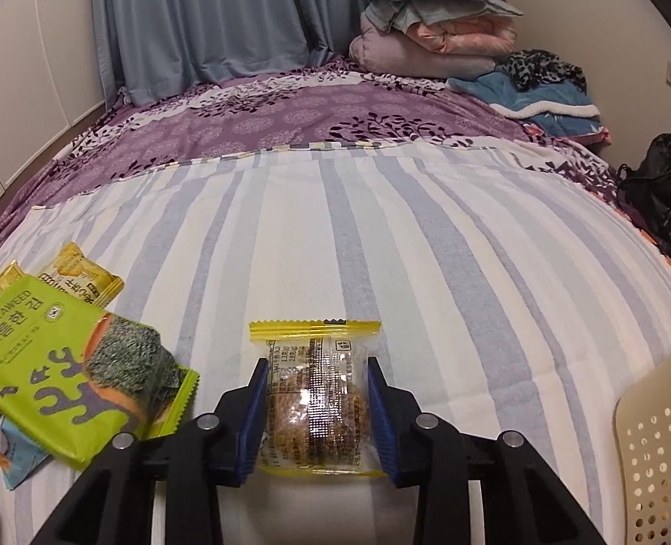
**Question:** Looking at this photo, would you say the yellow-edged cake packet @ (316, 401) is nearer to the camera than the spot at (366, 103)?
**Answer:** yes

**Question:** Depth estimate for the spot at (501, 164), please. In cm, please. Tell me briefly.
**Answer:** The camera sees the spot at (501, 164) at a depth of 46.0 centimeters.

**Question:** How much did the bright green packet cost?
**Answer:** The photo can't tell.

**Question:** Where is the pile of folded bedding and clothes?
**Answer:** It is at the far end of the bed, on top of the purple patterned cover.

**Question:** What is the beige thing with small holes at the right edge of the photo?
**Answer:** It looks like part of a plastic basket.

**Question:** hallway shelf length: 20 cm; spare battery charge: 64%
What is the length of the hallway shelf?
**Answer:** The hallway shelf is 20 cm long.

